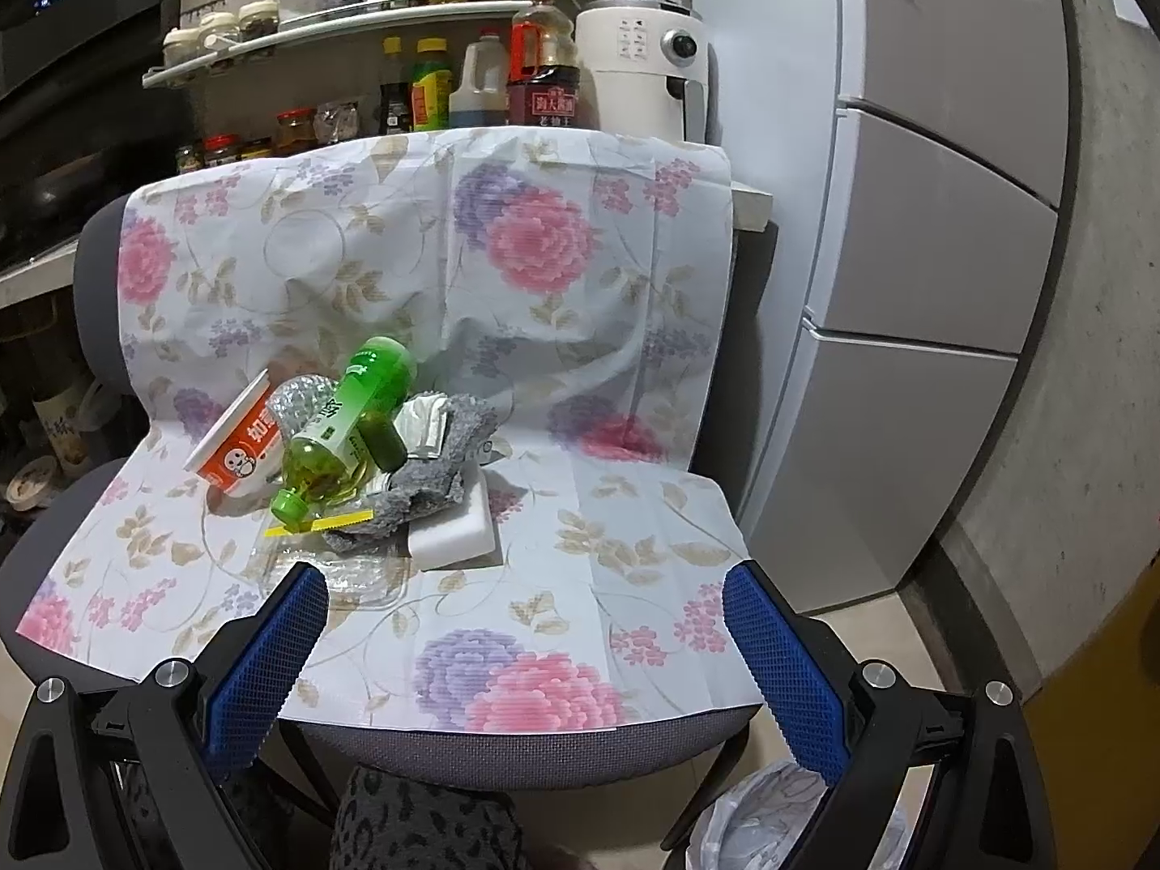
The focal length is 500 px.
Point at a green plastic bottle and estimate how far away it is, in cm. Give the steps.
Pixel: (348, 438)
Opposite edges: (315, 415), (392, 471)
Size in pixels = √((392 − 315)² + (471 − 415)²) = 95 px
True size ≈ 8.8 cm
Distance = focal length × true size / size in pixels = 500 × 8.8 / 95 = 46.3 cm
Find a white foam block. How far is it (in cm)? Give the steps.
Pixel: (457, 534)
Opposite edges: (408, 530), (488, 504)
Size in pixels = √((488 − 408)² + (530 − 504)²) = 84 px
True size ≈ 7.3 cm
Distance = focal length × true size / size in pixels = 500 × 7.3 / 84 = 43.5 cm
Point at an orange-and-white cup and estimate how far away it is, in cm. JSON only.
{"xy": [240, 453], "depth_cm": 43.2}
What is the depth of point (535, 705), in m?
0.315
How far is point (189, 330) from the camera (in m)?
0.501
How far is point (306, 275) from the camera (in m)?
0.482
